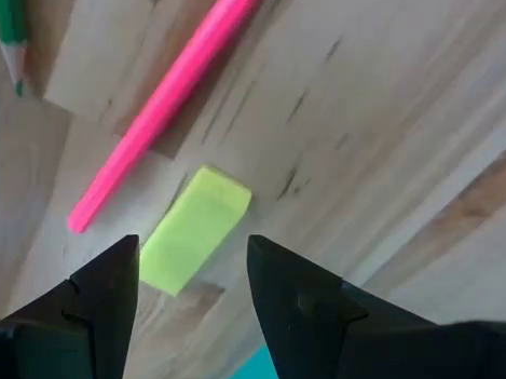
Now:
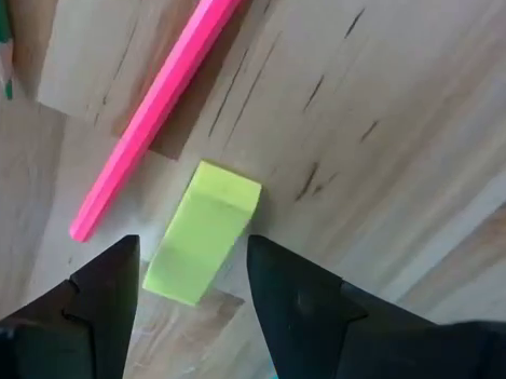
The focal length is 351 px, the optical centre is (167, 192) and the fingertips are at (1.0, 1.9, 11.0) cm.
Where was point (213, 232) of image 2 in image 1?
[202, 226]
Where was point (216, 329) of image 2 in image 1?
[197, 317]
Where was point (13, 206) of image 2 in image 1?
[12, 199]
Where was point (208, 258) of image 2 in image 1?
[197, 252]
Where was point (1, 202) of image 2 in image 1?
[0, 194]
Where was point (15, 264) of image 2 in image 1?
[8, 254]
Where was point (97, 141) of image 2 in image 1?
[100, 140]
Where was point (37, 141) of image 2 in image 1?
[41, 138]
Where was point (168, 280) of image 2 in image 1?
[157, 271]
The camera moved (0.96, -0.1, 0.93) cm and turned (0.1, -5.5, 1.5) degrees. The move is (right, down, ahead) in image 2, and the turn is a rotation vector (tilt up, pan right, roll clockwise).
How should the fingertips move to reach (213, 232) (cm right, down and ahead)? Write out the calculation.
Same point in image 1: (202, 226)
Lens distortion: small
Corrected for the turn = (202, 226) rotated by (-0.1, 5.5, -1.5) degrees = (237, 226)
Parallax in x = 237 - 213 = 24 px
Pixels from centre = 237 - 167 = 70 px
Depth = (focal length * move right - pixels from centre * move ahead) / parallax = (351 * 0.96 - 70 * 0.93) / 24 = (336.96 - 65.1) / 24 = 271.86 / 24 = 11.3 cm
Right of the camera = (x - centre x) * depth / focal length = (213 - 167) * 11.3 / 351 = 1.5 cm
Down from the camera = (y - centre y) * depth / focal length = (232 - 192) * 11.3 / 351 = 1.3 cm
From the fingertips = (right, down, depth) - fingertips = (1.5, 1.3, 11.3) - (1.0, 1.9, 11.0) = (0.5, -0.6, 0.3) cm
Between the fingers? maybe
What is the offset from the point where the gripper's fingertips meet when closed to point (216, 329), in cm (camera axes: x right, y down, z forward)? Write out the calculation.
Same point in image 1: (197, 317)
Lens distortion: small
Corrected for the turn = (197, 317) rotated by (-0.1, 5.5, -1.5) degrees = (235, 318)
Parallax in x = 235 - 216 = 19 px
Pixels from centre = 235 - 167 = 68 px
Depth = (focal length * move right - pixels from centre * move ahead) / parallax = (351 * 0.96 - 68 * 0.93) / 19 = (336.96 - 63.24) / 19 = 273.72 / 19 = 14.4 cm
Right of the camera = (x - centre x) * depth / focal length = (216 - 167) * 14.4 / 351 = 2.0 cm
Down from the camera = (y - centre y) * depth / focal length = (329 - 192) * 14.4 / 351 = 5.6 cm
From the fingertips = (right, down, depth) - fingertips = (2.0, 5.6, 14.4) - (1.0, 1.9, 11.0) = (1.0, 3.7, 3.4) cm
Between the fingers? no
